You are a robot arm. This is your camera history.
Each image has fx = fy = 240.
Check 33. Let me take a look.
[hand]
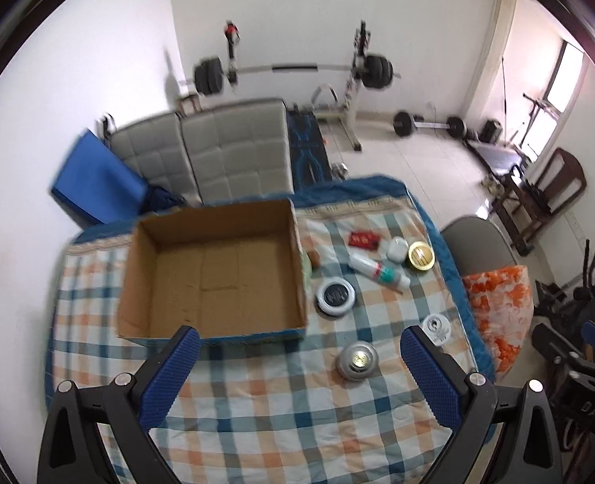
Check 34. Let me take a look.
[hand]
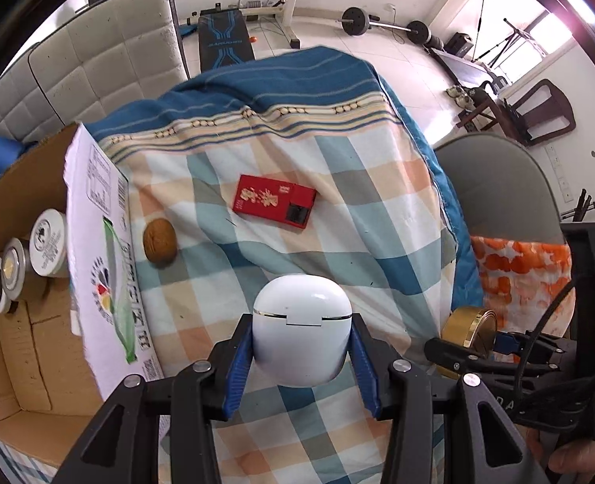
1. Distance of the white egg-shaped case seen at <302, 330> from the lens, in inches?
approx. 3.6 in
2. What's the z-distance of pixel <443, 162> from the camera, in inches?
approx. 11.9 in
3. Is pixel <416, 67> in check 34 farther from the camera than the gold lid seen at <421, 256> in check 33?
yes
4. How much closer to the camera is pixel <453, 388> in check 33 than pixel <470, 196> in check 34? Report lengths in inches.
8.7 in
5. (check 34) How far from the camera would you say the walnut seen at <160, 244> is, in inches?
approx. 7.5 in
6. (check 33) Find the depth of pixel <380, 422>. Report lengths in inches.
approx. 12.6 in
